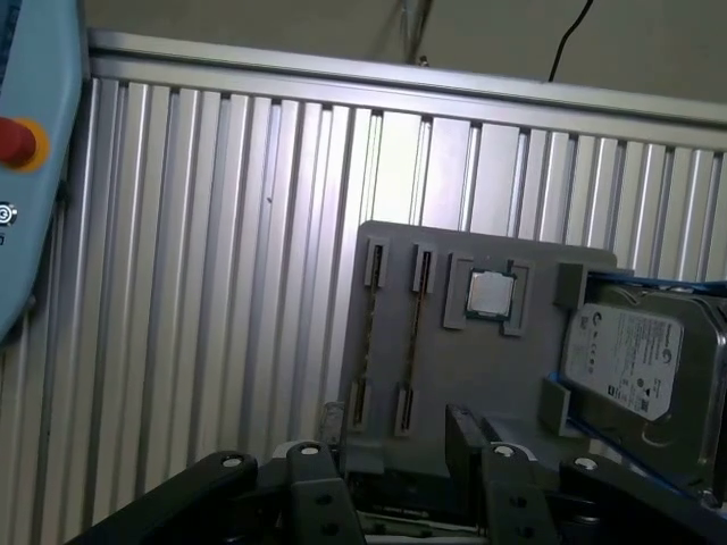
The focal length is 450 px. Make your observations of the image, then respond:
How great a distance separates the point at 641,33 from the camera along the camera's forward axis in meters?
0.797

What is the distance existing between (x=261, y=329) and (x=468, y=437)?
25.9cm

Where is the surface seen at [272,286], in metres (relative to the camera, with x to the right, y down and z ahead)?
(-0.073, 0.007, 0.356)

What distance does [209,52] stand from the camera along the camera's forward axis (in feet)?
1.129

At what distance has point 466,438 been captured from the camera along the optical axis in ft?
0.399

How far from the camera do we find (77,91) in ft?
1.023

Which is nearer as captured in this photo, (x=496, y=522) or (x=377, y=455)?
(x=496, y=522)

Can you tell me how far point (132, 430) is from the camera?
0.357 metres

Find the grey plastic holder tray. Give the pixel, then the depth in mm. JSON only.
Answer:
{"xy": [477, 376], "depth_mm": 355}

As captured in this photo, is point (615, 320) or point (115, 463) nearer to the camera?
point (615, 320)

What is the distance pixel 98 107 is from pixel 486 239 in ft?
1.051

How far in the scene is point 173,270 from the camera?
1.158 feet

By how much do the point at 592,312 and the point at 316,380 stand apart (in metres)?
0.212

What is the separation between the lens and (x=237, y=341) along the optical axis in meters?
0.357

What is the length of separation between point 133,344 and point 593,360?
1.130ft

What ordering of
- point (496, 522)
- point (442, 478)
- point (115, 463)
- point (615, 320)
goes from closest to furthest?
point (496, 522) < point (615, 320) < point (442, 478) < point (115, 463)

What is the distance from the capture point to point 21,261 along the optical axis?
31.4 centimetres

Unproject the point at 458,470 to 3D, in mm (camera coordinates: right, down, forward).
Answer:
(27, 54, 126)
